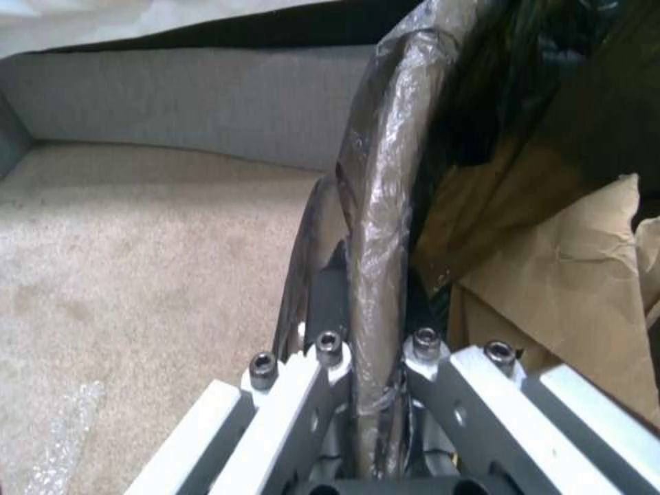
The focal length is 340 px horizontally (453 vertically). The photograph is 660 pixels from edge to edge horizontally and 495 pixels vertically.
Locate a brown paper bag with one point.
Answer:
(578,276)

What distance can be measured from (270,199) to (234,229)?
0.083m

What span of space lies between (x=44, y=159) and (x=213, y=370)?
59.9 centimetres

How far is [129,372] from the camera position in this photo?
1.446 feet

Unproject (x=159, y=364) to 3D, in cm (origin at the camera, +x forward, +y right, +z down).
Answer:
(44.9, -22.9, 11.3)

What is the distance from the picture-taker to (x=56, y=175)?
27.00 inches

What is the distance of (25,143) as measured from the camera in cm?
73.8

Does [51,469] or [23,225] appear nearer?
[51,469]

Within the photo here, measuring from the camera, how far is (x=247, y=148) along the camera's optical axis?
0.636 metres

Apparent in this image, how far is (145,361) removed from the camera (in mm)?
450

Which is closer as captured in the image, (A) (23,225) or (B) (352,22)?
(B) (352,22)

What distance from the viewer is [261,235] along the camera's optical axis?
579 mm

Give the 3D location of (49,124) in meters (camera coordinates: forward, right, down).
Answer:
(0.730, -0.613, -0.209)

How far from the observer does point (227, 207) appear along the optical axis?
2.021 ft

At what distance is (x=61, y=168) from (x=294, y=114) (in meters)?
0.526

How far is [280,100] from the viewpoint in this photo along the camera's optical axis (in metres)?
0.541

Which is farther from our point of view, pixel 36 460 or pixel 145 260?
pixel 145 260

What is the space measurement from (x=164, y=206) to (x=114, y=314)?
0.595 feet
